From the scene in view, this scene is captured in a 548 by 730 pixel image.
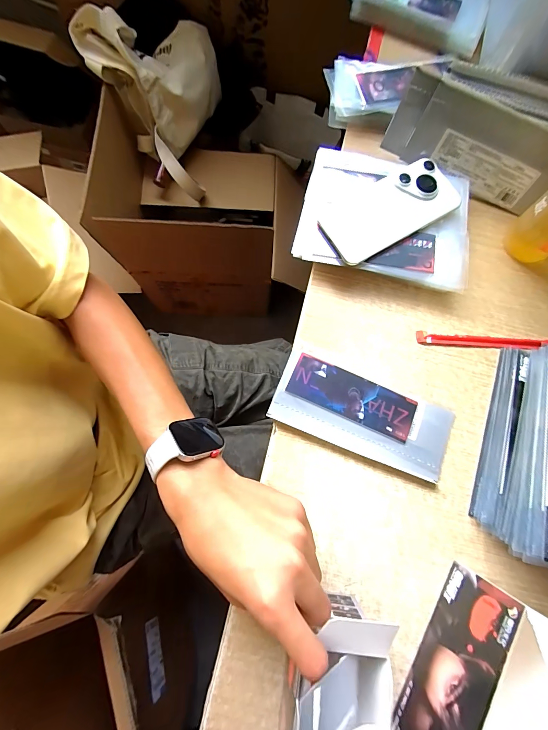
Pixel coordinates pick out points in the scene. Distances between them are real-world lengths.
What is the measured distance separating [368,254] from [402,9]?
34.9 centimetres

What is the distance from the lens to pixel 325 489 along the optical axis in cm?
31.3

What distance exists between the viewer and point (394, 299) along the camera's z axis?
356 mm

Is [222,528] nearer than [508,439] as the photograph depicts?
Yes

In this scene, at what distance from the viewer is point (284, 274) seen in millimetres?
849

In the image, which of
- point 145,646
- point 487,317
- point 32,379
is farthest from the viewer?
point 145,646

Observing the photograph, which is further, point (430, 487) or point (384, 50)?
point (384, 50)

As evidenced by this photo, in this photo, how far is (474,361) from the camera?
0.346 m

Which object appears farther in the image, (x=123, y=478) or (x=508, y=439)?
(x=123, y=478)

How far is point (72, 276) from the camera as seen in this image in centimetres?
28.1

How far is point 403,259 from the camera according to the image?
33.9 cm

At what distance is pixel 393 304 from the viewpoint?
35.6 centimetres

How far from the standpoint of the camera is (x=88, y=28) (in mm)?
736

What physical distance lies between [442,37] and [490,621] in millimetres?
648

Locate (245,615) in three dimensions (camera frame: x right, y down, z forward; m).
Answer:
(-0.027, 0.234, 0.287)

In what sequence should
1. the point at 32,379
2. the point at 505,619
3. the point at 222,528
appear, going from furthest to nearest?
the point at 32,379 > the point at 505,619 > the point at 222,528

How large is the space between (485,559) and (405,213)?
1.212 ft

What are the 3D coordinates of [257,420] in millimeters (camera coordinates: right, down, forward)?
(-28, 93, 514)

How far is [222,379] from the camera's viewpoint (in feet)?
1.622

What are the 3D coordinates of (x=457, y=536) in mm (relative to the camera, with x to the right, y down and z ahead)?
(185, 173, 308)

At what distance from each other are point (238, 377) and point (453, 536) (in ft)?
1.113

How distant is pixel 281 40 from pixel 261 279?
0.644m

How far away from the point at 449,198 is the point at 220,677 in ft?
1.751
